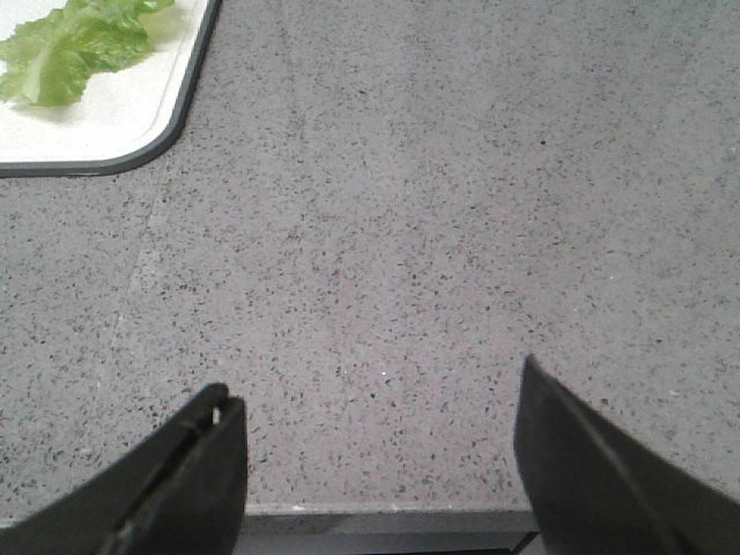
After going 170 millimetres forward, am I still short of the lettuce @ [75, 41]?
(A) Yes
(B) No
A
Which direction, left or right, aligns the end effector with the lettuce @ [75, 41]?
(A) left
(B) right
A
